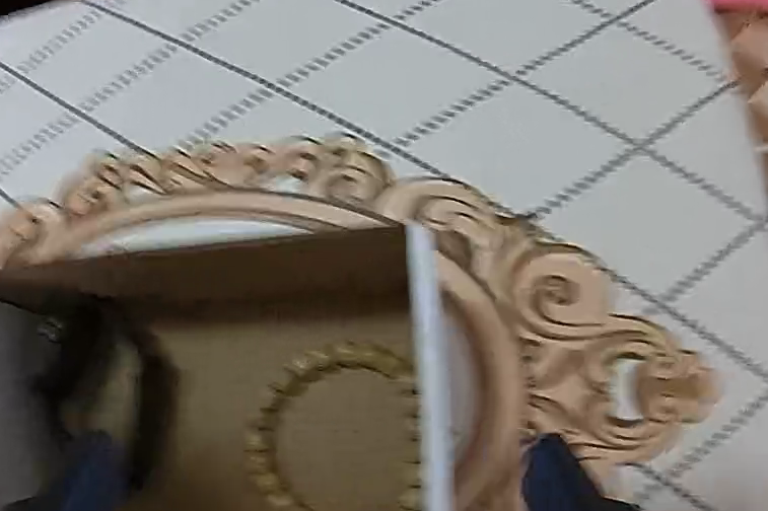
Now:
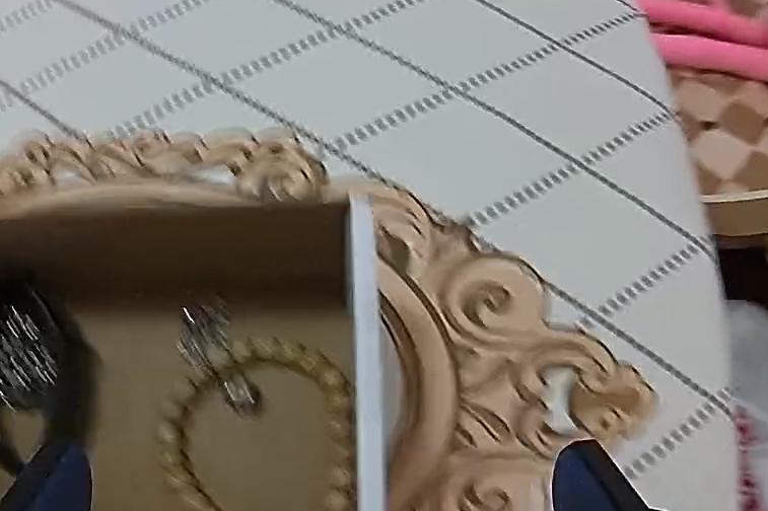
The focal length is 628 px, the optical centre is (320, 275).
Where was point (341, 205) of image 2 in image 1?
[399, 226]
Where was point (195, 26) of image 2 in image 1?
[246, 29]
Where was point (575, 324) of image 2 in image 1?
[639, 313]
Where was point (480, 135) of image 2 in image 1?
[539, 123]
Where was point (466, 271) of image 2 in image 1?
[530, 265]
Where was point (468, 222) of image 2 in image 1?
[531, 215]
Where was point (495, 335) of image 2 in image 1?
[561, 327]
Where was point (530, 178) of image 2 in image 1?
[590, 166]
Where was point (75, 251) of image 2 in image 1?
[152, 281]
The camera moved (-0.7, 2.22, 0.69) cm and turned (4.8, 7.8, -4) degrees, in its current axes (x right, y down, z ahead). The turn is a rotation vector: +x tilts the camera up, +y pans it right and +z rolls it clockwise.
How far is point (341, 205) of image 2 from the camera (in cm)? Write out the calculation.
In image 1: (399, 226)
Lens distortion: small
Without the rotation = (399, 226) rotated by (-4.8, -7.8, 4) degrees = (314, 282)
Parallax in y = 282 - 205 = 77 px
Pixels from centre = 282 - 275 = 7 px
Depth = (focal length * move down - pixels from centre * move ahead) / parallax = (628 * 2.22 - 7 * 0.69) / 77 = (1394.16 - 4.83) / 77 = 1389.33 / 77 = 18.0 cm
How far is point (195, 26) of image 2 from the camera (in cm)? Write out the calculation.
In image 1: (246, 29)
Lens distortion: too large to triangulate
Depth by eye: about 28.7 cm
